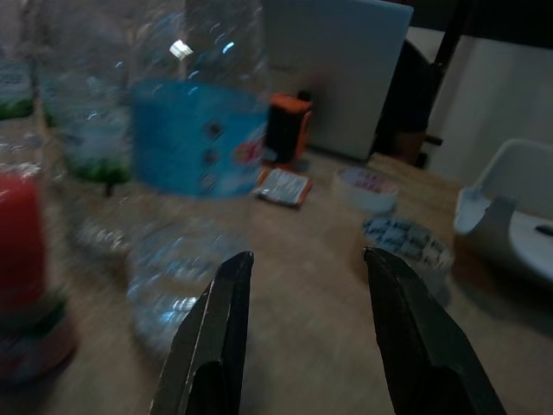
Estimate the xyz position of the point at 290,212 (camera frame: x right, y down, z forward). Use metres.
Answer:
(0.015, 0.009, 0.344)

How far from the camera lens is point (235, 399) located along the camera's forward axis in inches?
2.90

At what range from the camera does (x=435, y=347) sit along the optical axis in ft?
0.216

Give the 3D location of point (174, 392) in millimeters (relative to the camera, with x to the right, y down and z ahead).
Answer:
(-18, 33, 61)

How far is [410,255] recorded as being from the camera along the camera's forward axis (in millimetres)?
281

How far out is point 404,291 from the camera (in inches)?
3.11

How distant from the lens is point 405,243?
0.944 feet

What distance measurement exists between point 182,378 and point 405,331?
0.152 ft

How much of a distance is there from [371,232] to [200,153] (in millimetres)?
208

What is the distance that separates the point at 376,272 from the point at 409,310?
0.021 m

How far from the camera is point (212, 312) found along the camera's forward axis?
0.075 metres

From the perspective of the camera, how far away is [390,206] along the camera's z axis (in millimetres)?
410

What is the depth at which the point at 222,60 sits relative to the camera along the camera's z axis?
137 mm

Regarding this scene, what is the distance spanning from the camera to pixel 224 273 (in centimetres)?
8.8

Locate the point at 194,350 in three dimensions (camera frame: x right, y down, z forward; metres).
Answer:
(-0.016, 0.029, 0.067)
